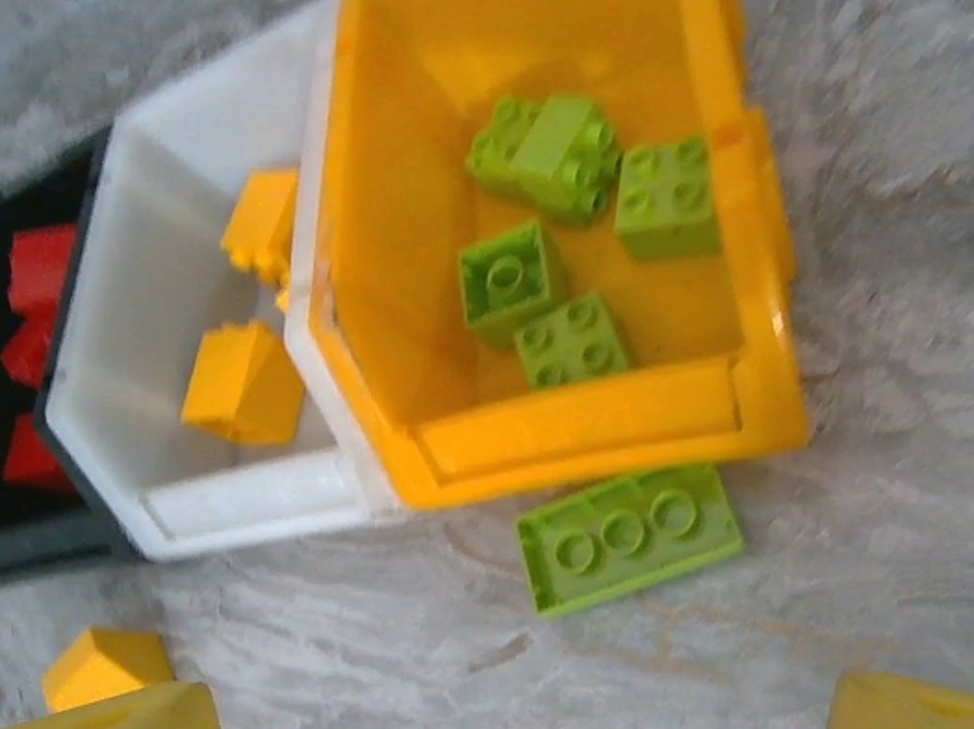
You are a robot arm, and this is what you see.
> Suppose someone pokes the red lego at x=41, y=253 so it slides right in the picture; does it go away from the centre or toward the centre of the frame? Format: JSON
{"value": "toward the centre"}
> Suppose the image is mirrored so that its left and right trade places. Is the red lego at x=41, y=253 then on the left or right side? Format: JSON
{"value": "right"}
